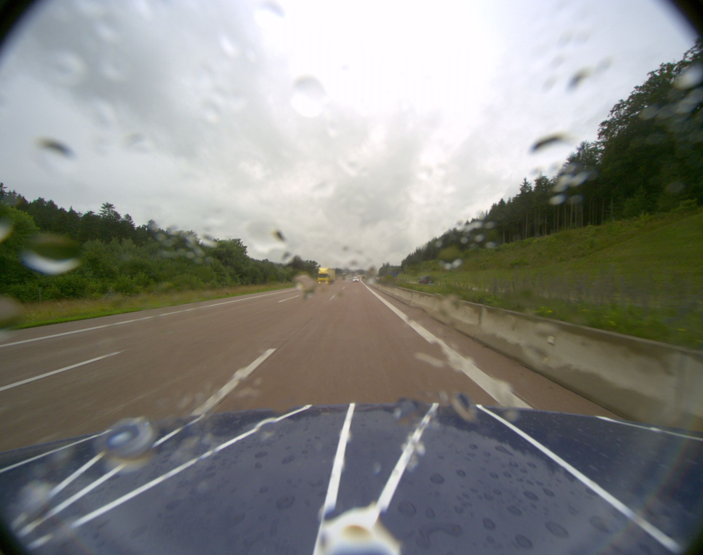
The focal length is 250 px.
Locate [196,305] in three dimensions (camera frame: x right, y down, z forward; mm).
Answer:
(-11085, 1749, 17498)

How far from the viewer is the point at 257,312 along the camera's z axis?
12.4 meters

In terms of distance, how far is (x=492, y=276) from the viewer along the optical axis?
51725mm

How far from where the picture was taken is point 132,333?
8380mm

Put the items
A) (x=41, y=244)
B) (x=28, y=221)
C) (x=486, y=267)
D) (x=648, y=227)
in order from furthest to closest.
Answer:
(x=486, y=267) → (x=648, y=227) → (x=41, y=244) → (x=28, y=221)

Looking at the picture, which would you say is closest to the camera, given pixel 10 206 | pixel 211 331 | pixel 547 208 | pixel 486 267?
pixel 211 331

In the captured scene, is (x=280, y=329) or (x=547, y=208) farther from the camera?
(x=547, y=208)

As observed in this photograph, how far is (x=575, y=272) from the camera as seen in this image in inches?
1318

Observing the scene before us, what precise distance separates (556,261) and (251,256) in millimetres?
70610

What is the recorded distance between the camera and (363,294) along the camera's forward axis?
2382 cm

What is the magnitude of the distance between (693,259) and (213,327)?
39938 mm

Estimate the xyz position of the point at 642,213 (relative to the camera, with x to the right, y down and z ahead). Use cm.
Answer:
(5277, -1223, 4505)

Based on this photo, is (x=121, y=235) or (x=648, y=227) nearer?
(x=648, y=227)

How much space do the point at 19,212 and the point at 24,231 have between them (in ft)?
7.39

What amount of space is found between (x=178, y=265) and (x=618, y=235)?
71.9 meters

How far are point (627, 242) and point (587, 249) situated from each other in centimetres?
429

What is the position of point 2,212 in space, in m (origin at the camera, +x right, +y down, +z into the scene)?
(-30.48, -5.89, 21.47)

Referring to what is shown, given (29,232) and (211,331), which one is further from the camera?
(29,232)

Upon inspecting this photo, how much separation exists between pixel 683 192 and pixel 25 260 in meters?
82.9

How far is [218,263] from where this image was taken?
50571 millimetres

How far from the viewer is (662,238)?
30.8 metres

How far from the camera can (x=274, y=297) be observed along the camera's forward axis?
73.7 feet

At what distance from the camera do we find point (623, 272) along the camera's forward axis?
2718 cm
